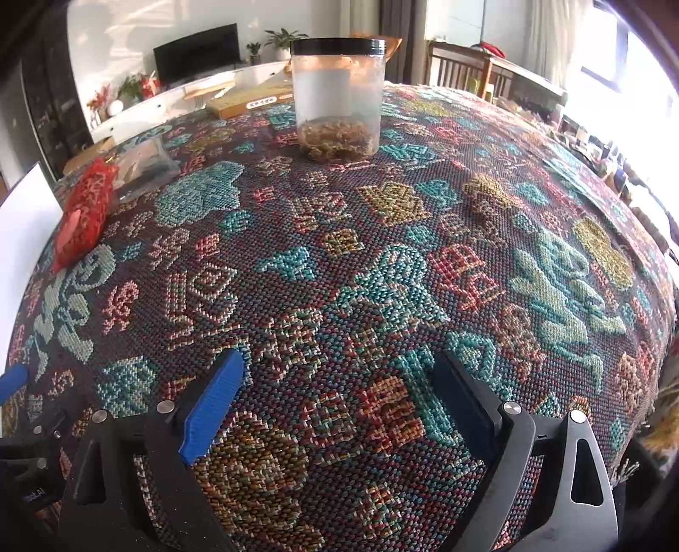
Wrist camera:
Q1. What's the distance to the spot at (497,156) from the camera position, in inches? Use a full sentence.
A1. The spot at (497,156) has a depth from the camera of 10.3 inches.

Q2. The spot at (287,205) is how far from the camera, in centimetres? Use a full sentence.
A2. The z-distance from the camera to the spot at (287,205) is 18.8 centimetres.

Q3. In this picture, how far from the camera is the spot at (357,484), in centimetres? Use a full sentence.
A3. The distance between the lens and the spot at (357,484) is 8.4 centimetres.

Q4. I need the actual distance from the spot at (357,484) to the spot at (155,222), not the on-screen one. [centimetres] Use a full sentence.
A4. The real-world distance between the spot at (357,484) and the spot at (155,222) is approximately 23.3 centimetres.

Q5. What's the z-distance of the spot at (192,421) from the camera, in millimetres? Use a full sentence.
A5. The spot at (192,421) has a depth from the camera of 62 millimetres.

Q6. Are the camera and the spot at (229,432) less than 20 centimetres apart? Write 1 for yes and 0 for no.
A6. 1

